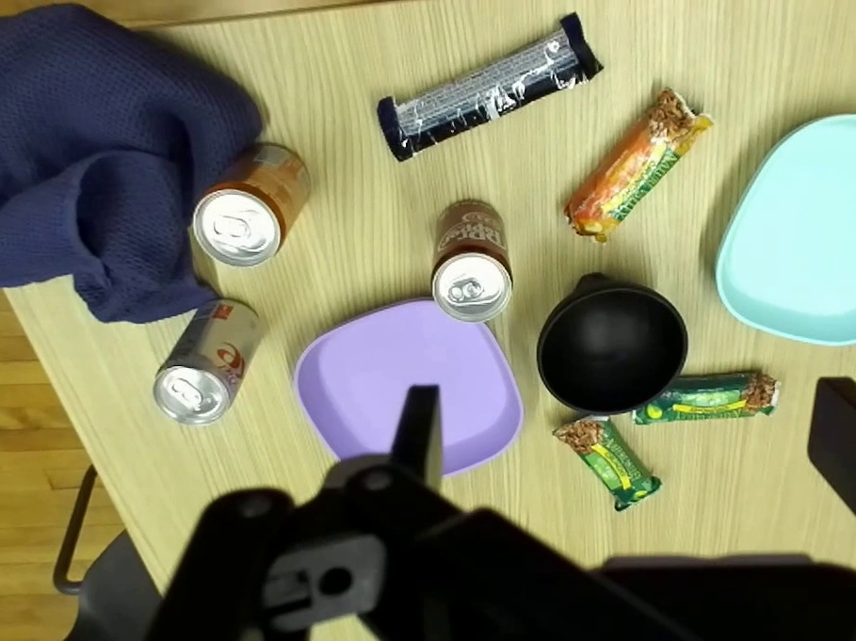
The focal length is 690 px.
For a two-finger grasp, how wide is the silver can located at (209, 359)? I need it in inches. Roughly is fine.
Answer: 2 in
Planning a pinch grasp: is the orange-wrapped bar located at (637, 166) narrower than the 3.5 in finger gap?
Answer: yep
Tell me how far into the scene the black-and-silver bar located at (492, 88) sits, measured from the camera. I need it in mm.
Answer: 484 mm
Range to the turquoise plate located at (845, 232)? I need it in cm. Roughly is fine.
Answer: 57 cm
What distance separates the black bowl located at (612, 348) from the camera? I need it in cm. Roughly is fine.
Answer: 61 cm
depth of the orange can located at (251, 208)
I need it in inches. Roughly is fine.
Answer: 17 in
